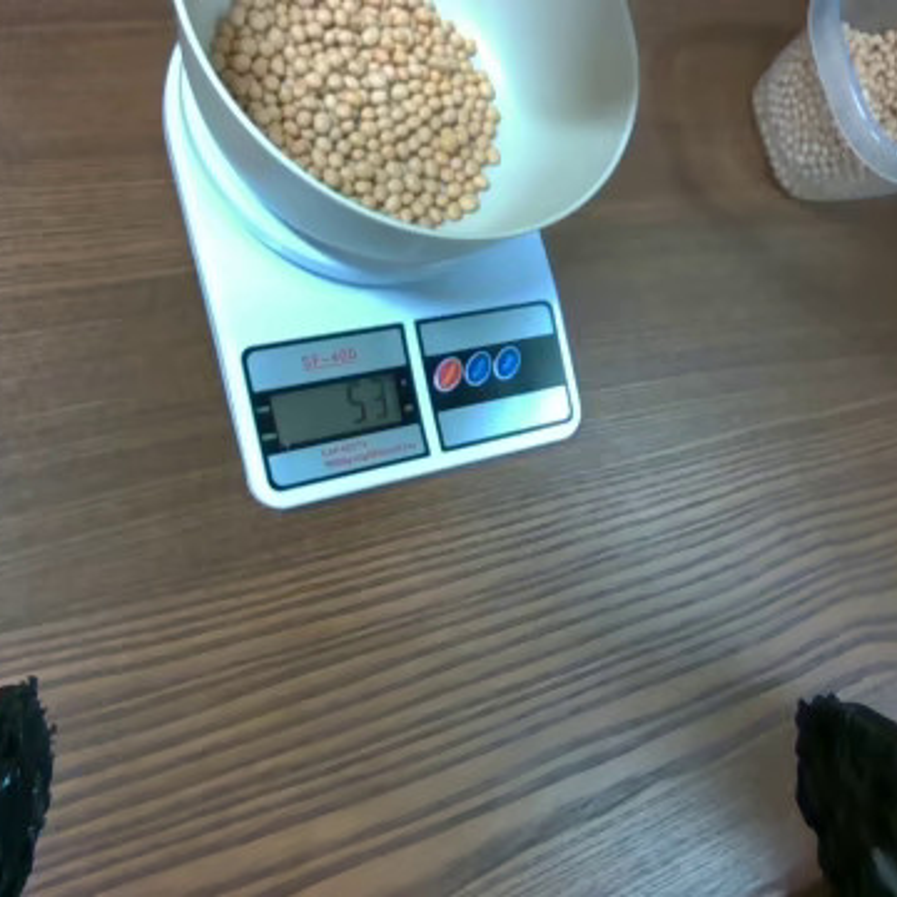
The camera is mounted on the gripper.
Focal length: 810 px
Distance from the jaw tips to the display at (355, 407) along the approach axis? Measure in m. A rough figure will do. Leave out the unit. 0.22
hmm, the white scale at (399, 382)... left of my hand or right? left
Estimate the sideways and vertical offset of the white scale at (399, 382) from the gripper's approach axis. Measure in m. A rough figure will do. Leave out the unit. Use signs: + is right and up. (-0.02, -0.05)
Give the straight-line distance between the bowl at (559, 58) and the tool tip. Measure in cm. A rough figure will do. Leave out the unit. 30
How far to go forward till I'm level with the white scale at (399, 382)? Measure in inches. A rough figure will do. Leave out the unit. 9
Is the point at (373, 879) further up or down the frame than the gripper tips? down
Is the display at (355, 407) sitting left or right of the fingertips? left
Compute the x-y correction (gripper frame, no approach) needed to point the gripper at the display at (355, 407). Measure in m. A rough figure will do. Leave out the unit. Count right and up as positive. (-0.03, -0.05)
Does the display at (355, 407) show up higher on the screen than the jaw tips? yes
